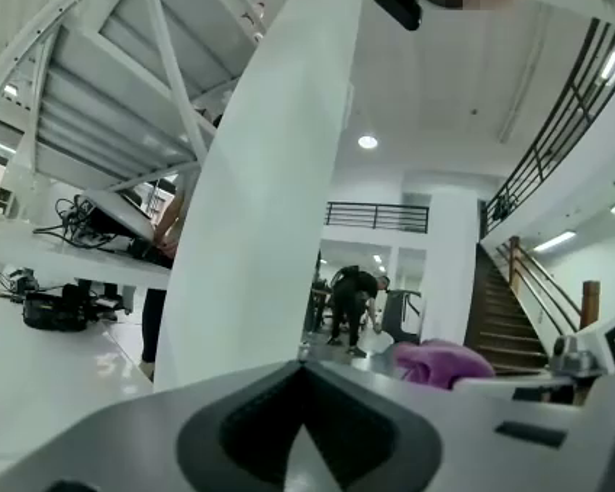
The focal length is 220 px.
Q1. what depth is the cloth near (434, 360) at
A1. About 17.2 cm.

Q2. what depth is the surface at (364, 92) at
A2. About 445.8 cm.

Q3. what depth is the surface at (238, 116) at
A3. About 44.9 cm.

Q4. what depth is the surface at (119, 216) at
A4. About 62.3 cm.

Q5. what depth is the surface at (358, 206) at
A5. About 614.3 cm.

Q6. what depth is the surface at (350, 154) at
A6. About 619.8 cm.

